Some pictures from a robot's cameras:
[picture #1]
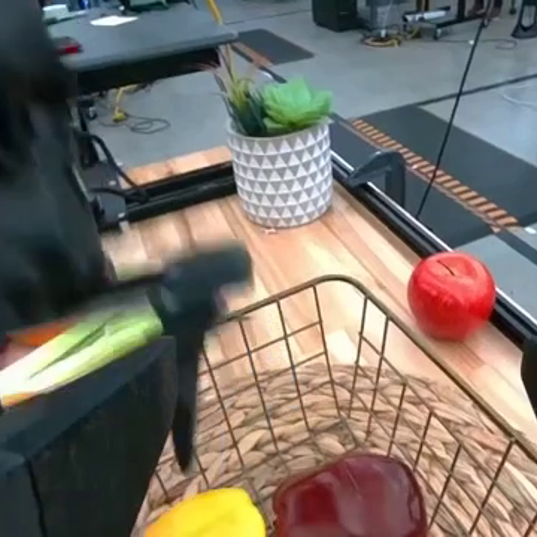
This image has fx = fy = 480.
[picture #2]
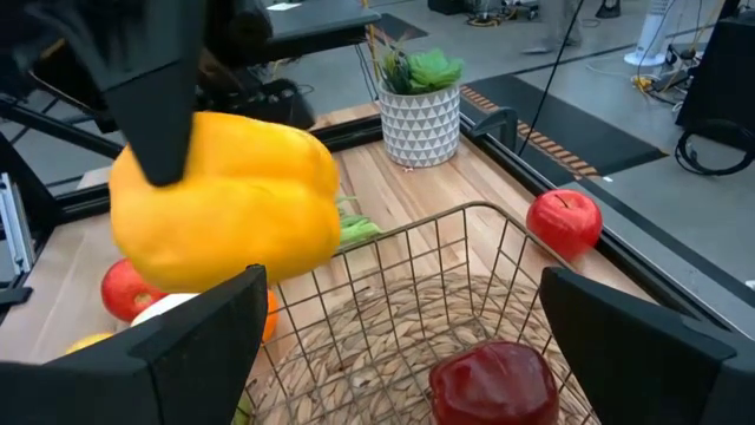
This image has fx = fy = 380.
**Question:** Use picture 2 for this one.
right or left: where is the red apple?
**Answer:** right

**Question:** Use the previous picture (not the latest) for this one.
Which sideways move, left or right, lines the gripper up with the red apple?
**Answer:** right

